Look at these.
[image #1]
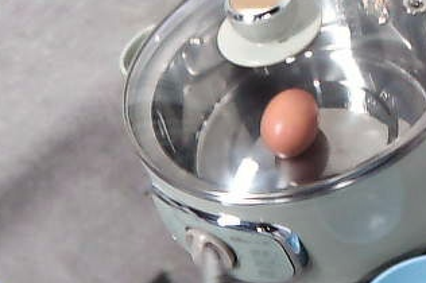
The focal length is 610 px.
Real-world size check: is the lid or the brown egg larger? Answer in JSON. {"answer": "lid"}
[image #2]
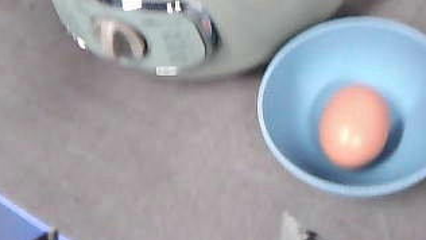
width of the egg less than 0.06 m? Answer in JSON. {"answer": true}
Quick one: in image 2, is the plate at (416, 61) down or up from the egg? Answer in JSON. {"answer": "up"}
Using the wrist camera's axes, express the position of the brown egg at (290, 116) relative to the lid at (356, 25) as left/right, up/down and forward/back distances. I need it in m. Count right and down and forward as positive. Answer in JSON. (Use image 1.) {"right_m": -0.050, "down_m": 0.068, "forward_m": -0.011}
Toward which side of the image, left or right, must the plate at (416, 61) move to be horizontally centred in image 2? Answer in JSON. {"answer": "left"}
